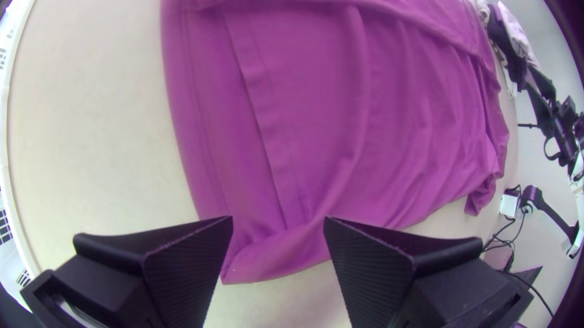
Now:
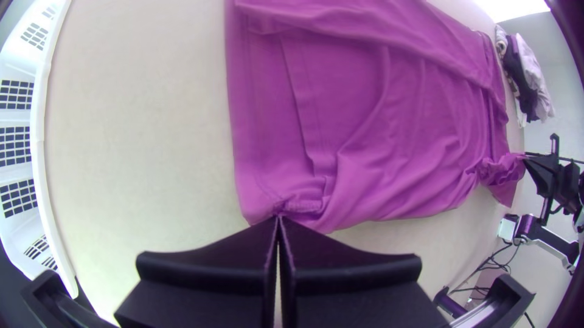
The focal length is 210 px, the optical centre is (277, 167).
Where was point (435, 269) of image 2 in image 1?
hidden
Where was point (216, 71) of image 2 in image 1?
[151, 62]
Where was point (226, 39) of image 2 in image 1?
[162, 25]
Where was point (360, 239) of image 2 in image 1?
hidden
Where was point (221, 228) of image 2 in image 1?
hidden
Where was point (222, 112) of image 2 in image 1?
[159, 107]
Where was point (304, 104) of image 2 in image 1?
[256, 84]
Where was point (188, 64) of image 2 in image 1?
[123, 59]
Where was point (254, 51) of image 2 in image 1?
[192, 31]
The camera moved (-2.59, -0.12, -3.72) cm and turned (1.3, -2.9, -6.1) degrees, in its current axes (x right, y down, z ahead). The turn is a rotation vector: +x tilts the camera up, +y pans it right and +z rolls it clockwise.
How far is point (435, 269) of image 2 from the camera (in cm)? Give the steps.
Match in image 1: hidden, so can't triangulate
Depth by eye ≈ 25.1 cm
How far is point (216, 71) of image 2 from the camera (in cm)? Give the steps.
Match in image 1: (151, 62)
Lens distortion: too large to triangulate
Depth by eye ≈ 16.7 cm
